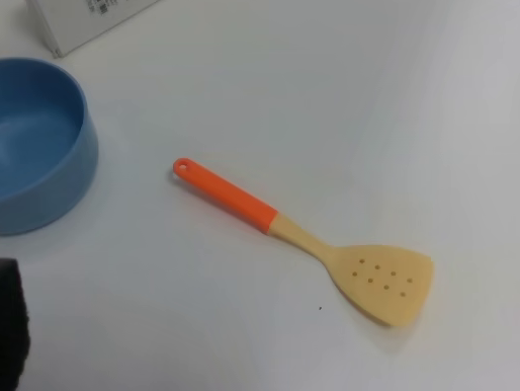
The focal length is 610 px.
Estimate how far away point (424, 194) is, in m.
0.416
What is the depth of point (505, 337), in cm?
35.9
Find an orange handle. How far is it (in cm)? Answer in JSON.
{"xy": [191, 172], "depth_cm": 40.5}
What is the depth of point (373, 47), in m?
0.497
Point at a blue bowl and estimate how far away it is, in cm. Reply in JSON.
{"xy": [20, 135], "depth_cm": 44.3}
